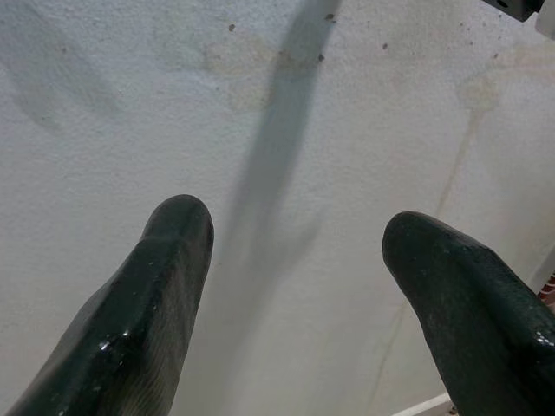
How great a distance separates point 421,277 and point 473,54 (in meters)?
0.286

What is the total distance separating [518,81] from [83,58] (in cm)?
36.4

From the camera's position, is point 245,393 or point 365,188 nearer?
point 365,188

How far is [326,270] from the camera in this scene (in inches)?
15.32

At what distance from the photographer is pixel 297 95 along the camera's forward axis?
10.27 inches

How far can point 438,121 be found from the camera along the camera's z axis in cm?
32.5

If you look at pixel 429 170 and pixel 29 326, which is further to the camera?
pixel 429 170

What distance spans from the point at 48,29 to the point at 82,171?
0.086 meters

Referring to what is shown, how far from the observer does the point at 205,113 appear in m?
0.244

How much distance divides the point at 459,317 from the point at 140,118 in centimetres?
22.0

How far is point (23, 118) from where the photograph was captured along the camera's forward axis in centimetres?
20.8

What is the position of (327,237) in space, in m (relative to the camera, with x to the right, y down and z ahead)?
(0.048, 0.030, 0.360)

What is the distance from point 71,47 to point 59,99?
0.103ft

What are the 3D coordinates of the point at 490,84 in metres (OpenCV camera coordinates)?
(0.193, -0.114, 0.322)

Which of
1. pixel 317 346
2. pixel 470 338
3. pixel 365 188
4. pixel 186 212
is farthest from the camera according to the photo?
pixel 317 346

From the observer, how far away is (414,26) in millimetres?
262

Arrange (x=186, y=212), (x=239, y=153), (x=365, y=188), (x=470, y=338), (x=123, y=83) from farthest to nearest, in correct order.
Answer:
(x=365, y=188) → (x=239, y=153) → (x=123, y=83) → (x=186, y=212) → (x=470, y=338)

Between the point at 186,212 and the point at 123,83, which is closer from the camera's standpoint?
the point at 186,212

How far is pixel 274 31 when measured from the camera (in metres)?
0.230

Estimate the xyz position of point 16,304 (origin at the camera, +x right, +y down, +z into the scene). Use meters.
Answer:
(-0.209, 0.076, 0.279)

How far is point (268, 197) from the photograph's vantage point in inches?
12.01

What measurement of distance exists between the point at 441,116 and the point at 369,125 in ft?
0.255

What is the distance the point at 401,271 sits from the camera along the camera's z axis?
0.097 meters
